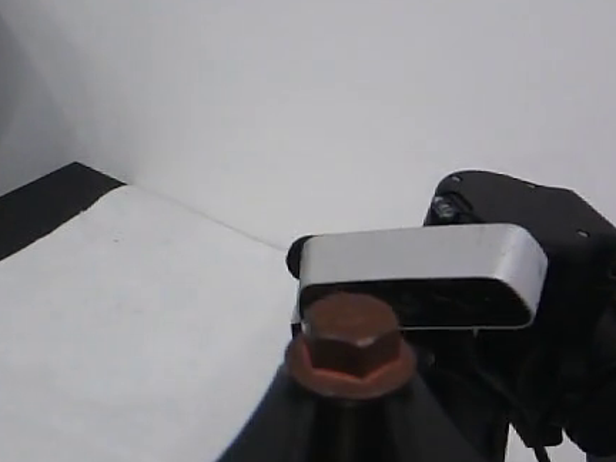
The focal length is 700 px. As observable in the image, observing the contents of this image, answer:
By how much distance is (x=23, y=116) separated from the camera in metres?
0.848

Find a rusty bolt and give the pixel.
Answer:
[350, 347]

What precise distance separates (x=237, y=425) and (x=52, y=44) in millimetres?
478

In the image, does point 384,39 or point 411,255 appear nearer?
point 411,255

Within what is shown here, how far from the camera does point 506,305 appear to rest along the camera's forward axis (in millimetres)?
205

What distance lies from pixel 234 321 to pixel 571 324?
1.517 ft

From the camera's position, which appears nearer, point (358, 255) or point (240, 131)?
point (358, 255)

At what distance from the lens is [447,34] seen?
2.079 feet

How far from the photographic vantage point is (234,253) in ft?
2.619

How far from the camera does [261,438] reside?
9.0 cm

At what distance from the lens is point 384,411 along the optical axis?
3.87 inches

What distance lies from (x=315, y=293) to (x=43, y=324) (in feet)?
1.495

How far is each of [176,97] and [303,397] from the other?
0.705 metres

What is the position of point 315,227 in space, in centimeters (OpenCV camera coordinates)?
(0.9, -0.4, 77.5)

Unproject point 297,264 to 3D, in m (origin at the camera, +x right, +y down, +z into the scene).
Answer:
(-0.004, 0.011, 0.237)

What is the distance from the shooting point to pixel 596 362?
0.279m

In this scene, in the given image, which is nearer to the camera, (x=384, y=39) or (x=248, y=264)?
(x=384, y=39)

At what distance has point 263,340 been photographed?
681mm
